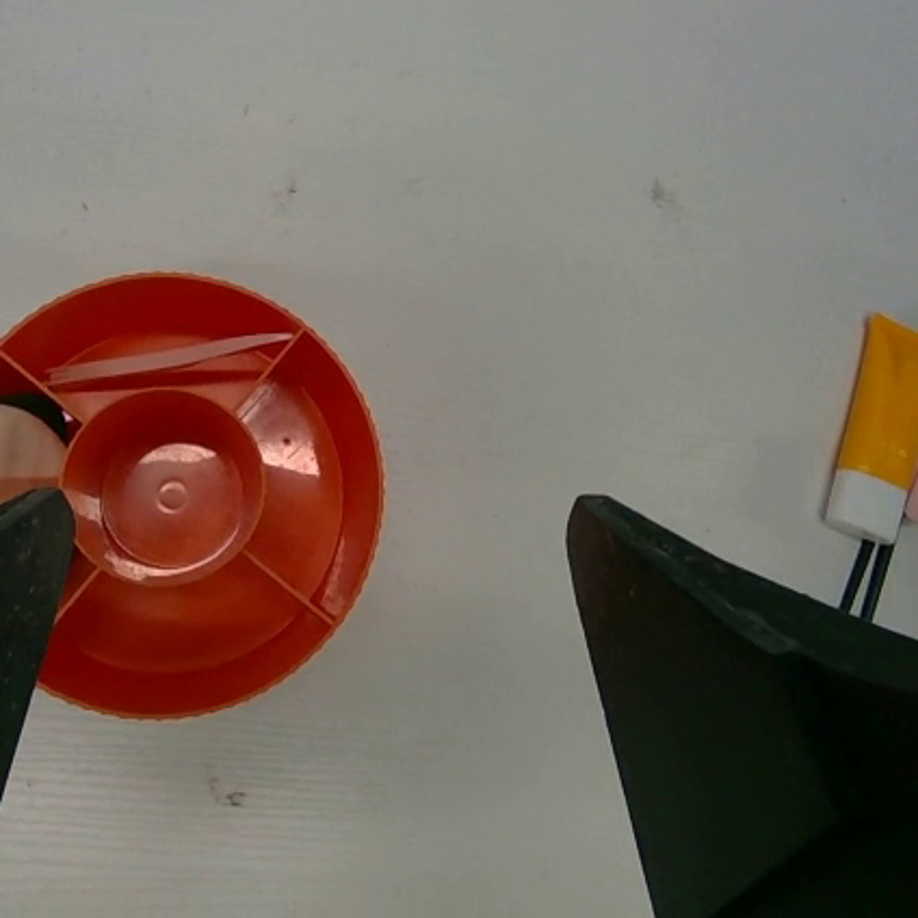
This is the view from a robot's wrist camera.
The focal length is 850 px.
Should an alarm that triggers when the tube is left of the gripper in the camera view stay silent? Answer in JSON. -> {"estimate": "yes"}
The round orange divided tub seen at (317, 529) sits toward which compass direction, east or west, if this photo was taken with the camera level and looking north? Answer in JSON. -> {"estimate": "west"}
